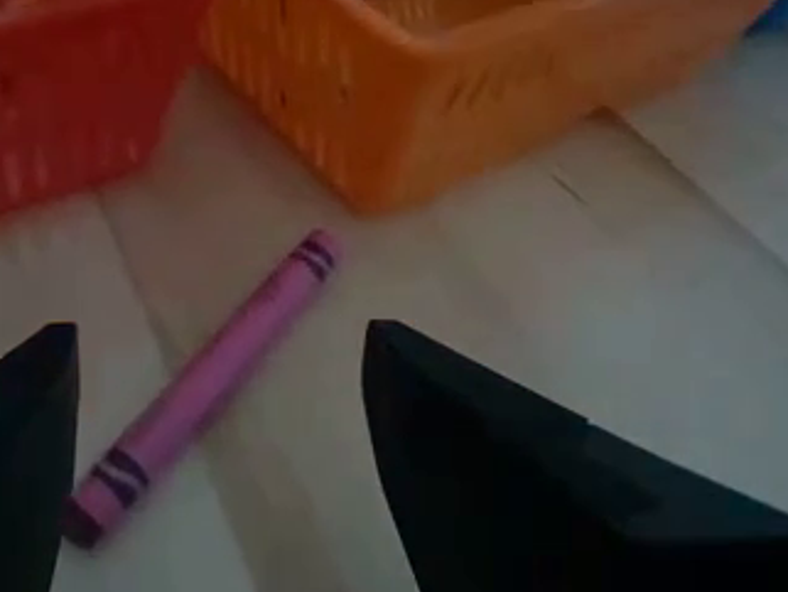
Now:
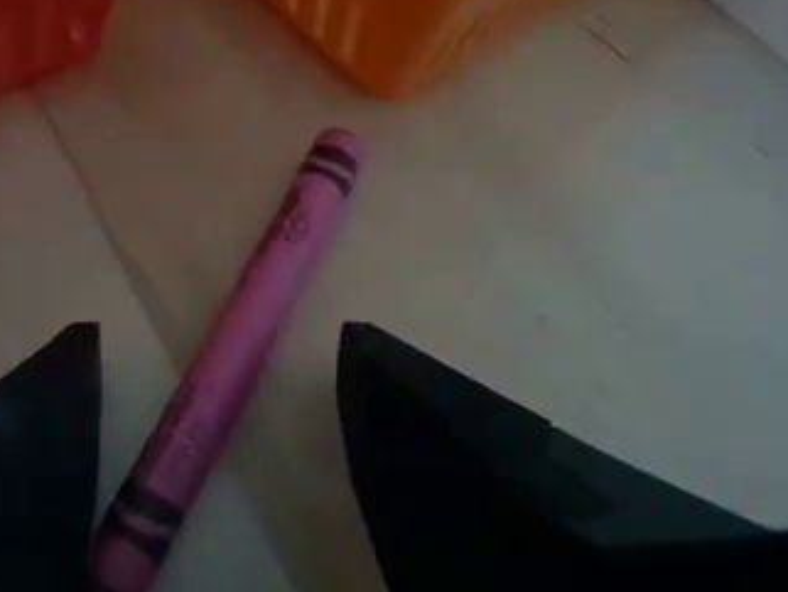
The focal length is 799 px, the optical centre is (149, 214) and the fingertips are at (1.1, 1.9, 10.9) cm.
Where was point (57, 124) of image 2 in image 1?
[111, 214]
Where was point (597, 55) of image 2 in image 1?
[556, 194]
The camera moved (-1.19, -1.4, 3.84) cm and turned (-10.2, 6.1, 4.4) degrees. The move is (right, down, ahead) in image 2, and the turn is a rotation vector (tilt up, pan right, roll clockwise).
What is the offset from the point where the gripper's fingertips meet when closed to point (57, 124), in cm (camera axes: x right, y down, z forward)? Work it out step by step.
Match in image 1: (111, 214)
Lens distortion: small
Without the rotation = (111, 214) rotated by (10.2, -6.1, -4.4) degrees = (18, 76)
Disparity in y = 76 - 124 = -48 px
Pixels from centre = 76 - 214 = -138 px
Depth = (focal length * move down - pixels from centre * move ahead) / disparity = (799 * (-1.4) - (-138) * 3.84) / (-48) = (-1118.6 - (-529.92)) / (-48) = -588.68 / (-48) = 12.3 cm
Right of the camera = (x - centre x) * depth / focal length = (57 - 149) * 12.3 / 799 = -1.4 cm
Down from the camera = (y - centre y) * depth / focal length = (124 - 214) * 12.3 / 799 = -1.4 cm
Offset = (right, down, depth) - fingertips = (-1.4, -1.4, 12.3) - (1.1, 1.9, 10.9) = (-2.5, -3.3, 1.4) cm
Between the fingers? no
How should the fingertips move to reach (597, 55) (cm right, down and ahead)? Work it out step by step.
Match in image 1: (556, 194)
Lens distortion: small
Without the rotation = (556, 194) rotated by (10.2, -6.1, -4.4) degrees = (454, 26)
Disparity in x = 454 - 597 = -143 px
Pixels from centre = 454 - 149 = 305 px
Depth = (focal length * move right - pixels from centre * move ahead) / disparity = (799 * (-1.19) - 305 * 3.84) / (-143) = (-950.81 - 1171.2) / (-143) = -2122.01 / (-143) = 14.8 cm
Right of the camera = (x - centre x) * depth / focal length = (597 - 149) * 14.8 / 799 = 8.3 cm
Down from the camera = (y - centre y) * depth / focal length = (55 - 214) * 14.8 / 799 = -2.9 cm
Offset = (right, down, depth) - fingertips = (8.3, -2.9, 14.8) - (1.1, 1.9, 10.9) = (7.2, -4.8, 3.9) cm
Between the fingers? no
